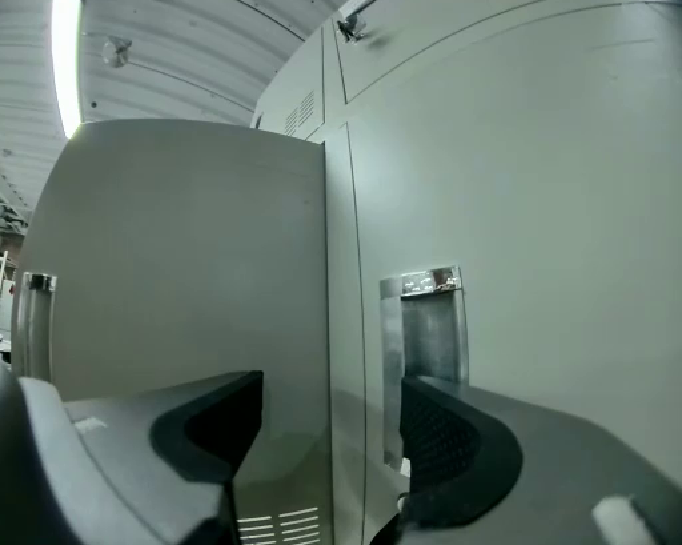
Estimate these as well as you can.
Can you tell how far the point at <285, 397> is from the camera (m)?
Depth: 0.119 m.

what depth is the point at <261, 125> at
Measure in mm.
Somewhere near 357 mm.

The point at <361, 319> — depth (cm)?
The camera is 12.2 cm from the point at <361, 319>.

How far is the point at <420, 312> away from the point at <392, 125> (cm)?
Looks like 12.7 cm.

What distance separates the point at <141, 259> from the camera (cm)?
9.7 cm or so.

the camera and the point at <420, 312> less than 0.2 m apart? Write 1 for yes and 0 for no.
1

